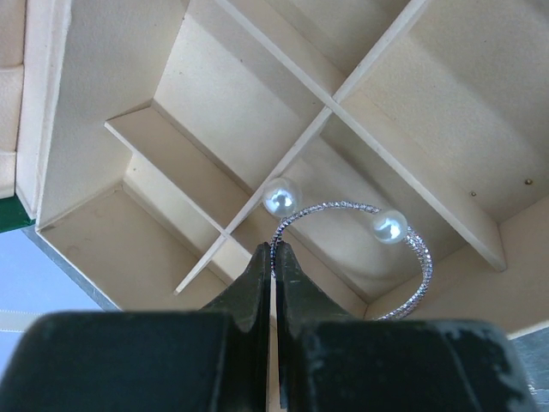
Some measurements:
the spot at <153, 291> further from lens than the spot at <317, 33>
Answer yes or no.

yes

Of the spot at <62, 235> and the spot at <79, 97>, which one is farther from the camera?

the spot at <62, 235>

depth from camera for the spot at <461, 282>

0.126 meters

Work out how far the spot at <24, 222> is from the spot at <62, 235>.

0.021 meters

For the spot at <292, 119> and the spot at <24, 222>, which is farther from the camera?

the spot at <24, 222>

